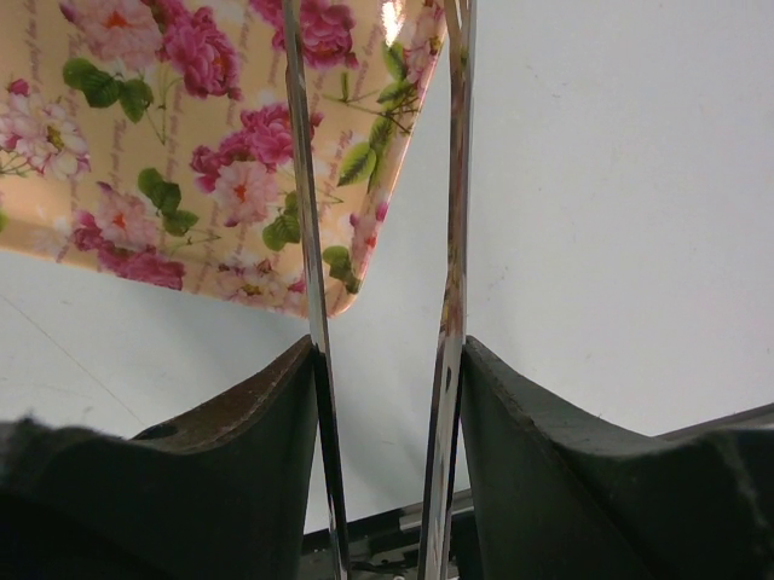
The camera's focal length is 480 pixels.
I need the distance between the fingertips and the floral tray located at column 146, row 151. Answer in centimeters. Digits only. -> 15.9
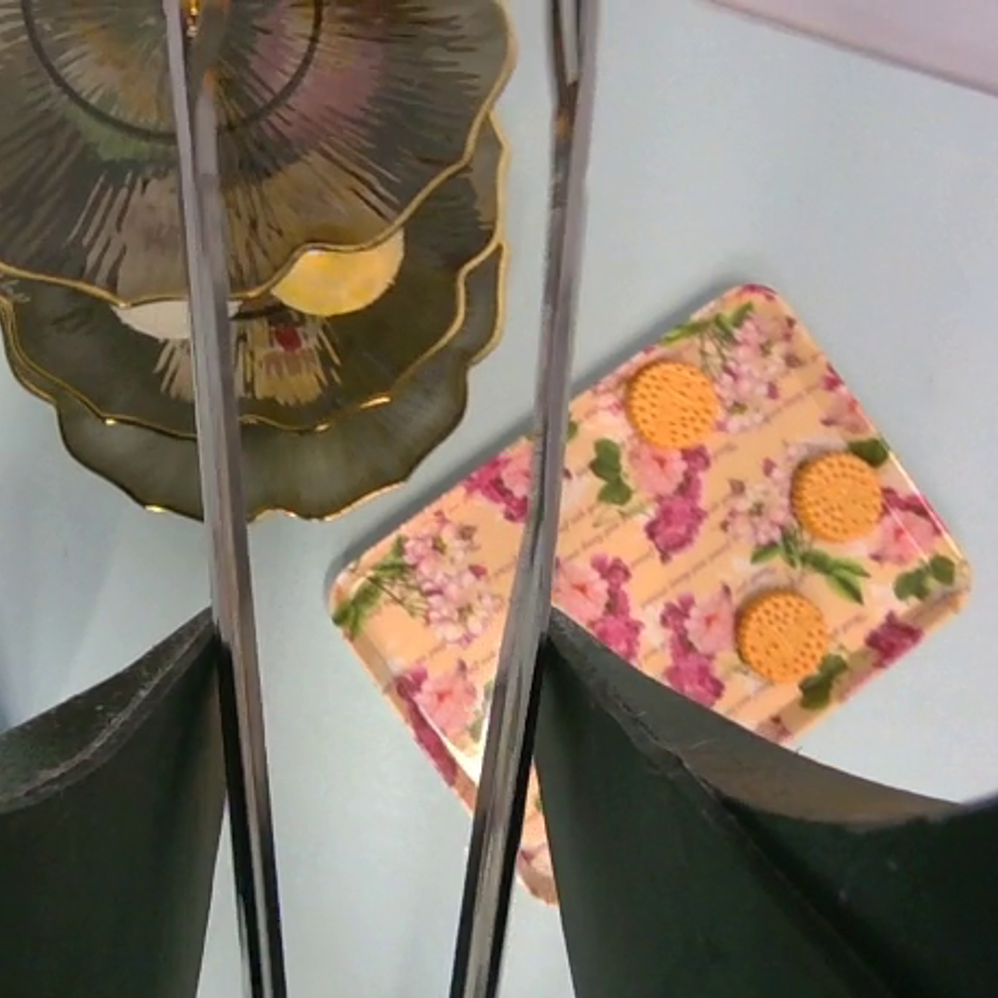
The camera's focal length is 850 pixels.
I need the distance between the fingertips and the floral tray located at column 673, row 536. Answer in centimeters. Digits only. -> 34.1
